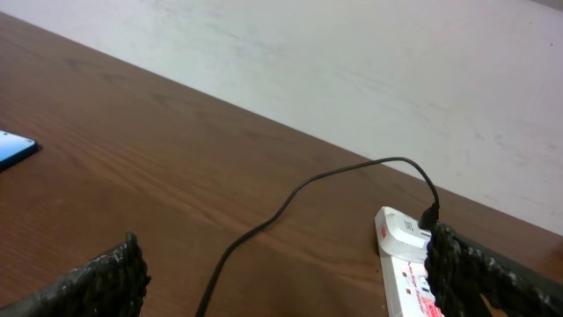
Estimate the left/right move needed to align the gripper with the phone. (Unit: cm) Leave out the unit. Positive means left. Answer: 29
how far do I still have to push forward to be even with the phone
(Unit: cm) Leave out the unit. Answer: 22
